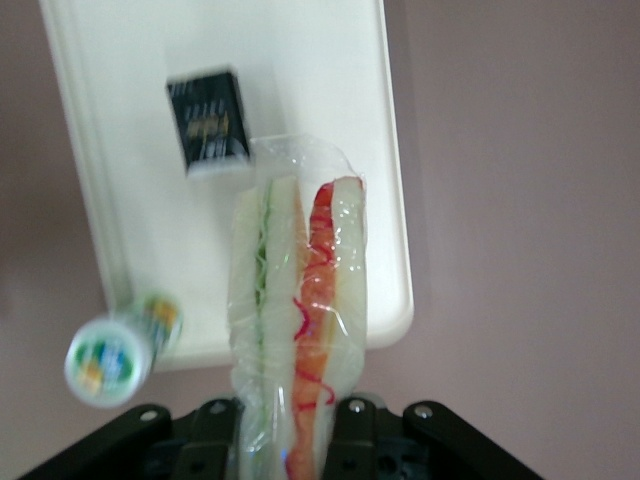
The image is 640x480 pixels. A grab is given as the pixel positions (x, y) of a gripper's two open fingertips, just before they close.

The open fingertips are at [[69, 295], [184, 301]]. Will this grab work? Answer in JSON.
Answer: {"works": false, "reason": "slips"}

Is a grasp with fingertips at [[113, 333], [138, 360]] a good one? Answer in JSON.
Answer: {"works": false, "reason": "too_narrow"}

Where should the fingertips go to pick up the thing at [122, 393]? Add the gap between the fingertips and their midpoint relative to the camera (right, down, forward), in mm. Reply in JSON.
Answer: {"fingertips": [[90, 309], [160, 384]], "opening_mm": 80, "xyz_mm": [-155, 83, 298]}

